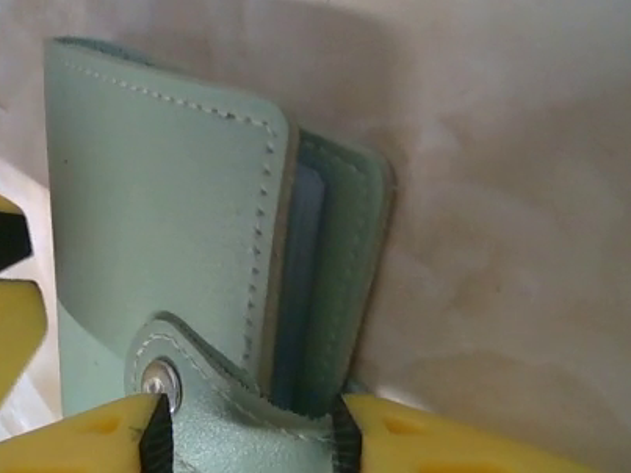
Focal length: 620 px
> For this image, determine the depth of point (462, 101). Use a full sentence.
The distance from the camera to point (462, 101) is 81 millimetres.
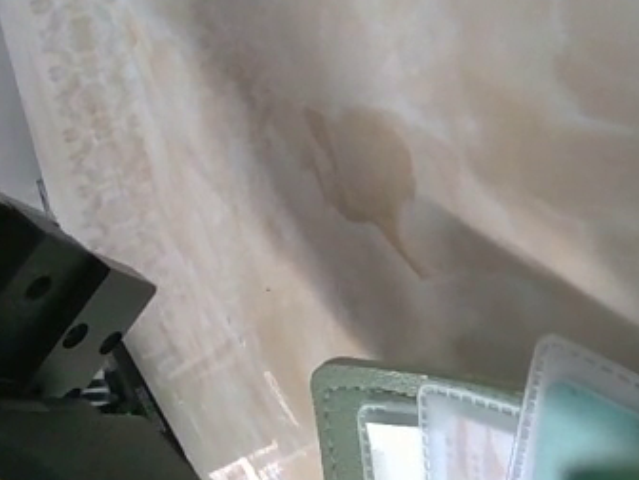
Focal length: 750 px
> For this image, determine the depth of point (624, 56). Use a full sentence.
The distance from the camera to point (624, 56) is 79 millimetres.
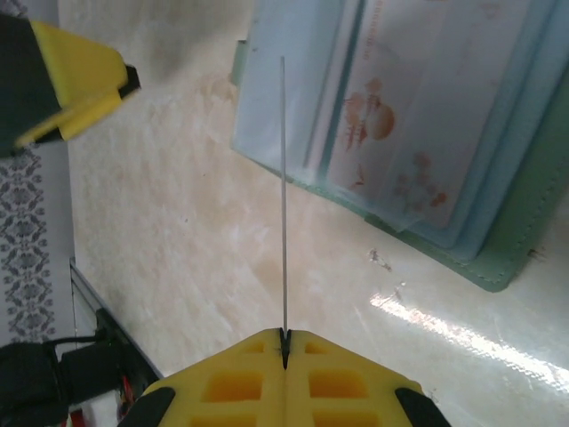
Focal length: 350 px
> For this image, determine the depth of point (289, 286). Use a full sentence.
The distance from the camera to point (289, 286) is 198 millimetres.
